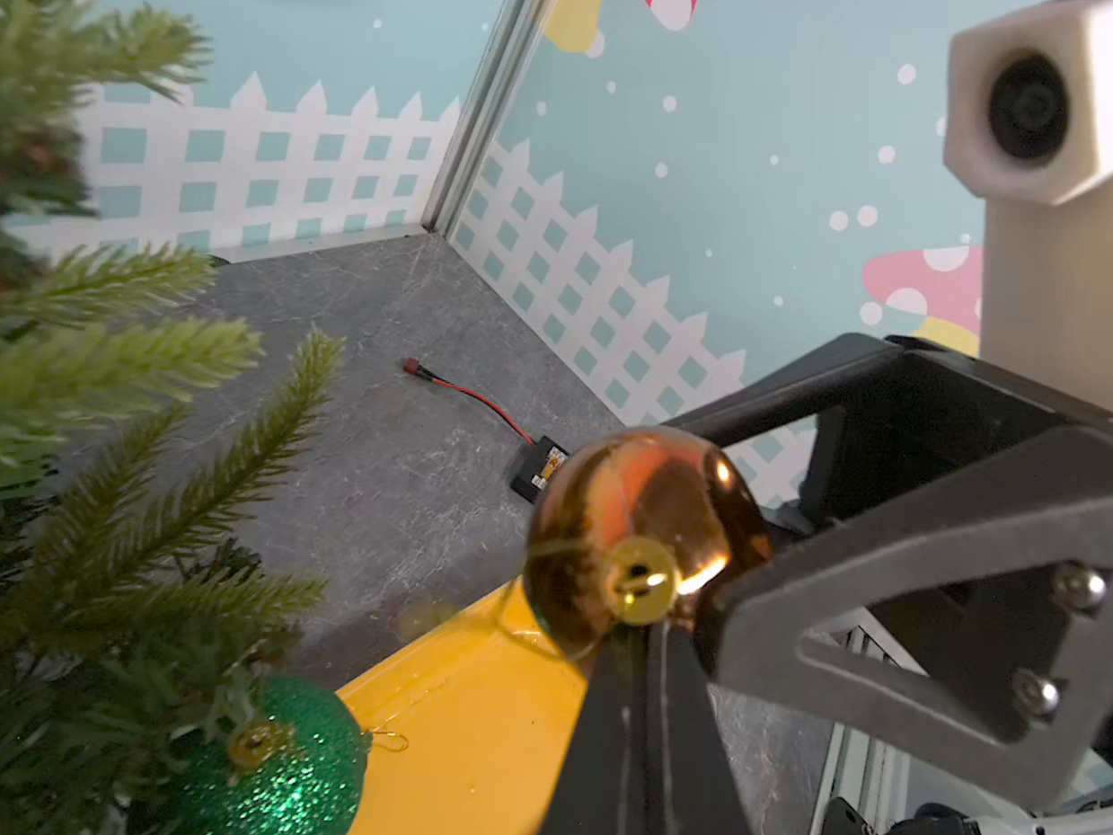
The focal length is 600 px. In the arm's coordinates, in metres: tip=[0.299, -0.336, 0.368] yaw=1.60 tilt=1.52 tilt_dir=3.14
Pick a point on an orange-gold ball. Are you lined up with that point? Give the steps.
Orange-gold ball: pixel (646, 523)
Where the gripper would land if it went straight down: (639, 720)
Error right in the picture: about -0.010 m
Error up in the picture: about 0.018 m
Picture right, in the arm's axes = (cos(yaw), sin(yaw)) = (cos(1.60), sin(1.60)) = (-0.029, 1.000)
Picture up, in the arm's axes = (-sin(yaw), cos(yaw)) = (-1.000, -0.029)
Move = error right * picture right + error up * picture up = -0.010 * (-0.029, 1.000) + 0.018 * (-1.000, -0.029) = (-0.018, -0.011) m
Target = tip + move = (0.299, -0.336) + (-0.018, -0.011) = (0.281, -0.347) m
Length of the move = sqrt((-0.018)^2 + (-0.011)^2) = 0.021 m
Lined up (within 0.02 m)? 0.021 >= 0.02, so no
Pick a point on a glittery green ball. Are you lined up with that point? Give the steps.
Glittery green ball: pixel (275, 812)
Where the gripper would land if it went straight down: (639, 720)
Error right in the picture: about -0.041 m
Error up in the picture: about 0.023 m (measured parallel to the ground, though from here the point appears below the landing spot)
Picture right, in the arm's axes = (cos(yaw), sin(yaw)) = (cos(1.60), sin(1.60)) = (-0.029, 1.000)
Picture up, in the arm's axes = (-sin(yaw), cos(yaw)) = (-1.000, -0.029)
Move = error right * picture right + error up * picture up = -0.041 * (-0.029, 1.000) + 0.023 * (-1.000, -0.029) = (-0.022, -0.042) m
Target = tip + move = (0.299, -0.336) + (-0.022, -0.042) = (0.277, -0.378) m
Length of the move = sqrt((-0.022)^2 + (-0.042)^2) = 0.047 m
Lined up (within 0.02 m)? 0.047 >= 0.02, so no
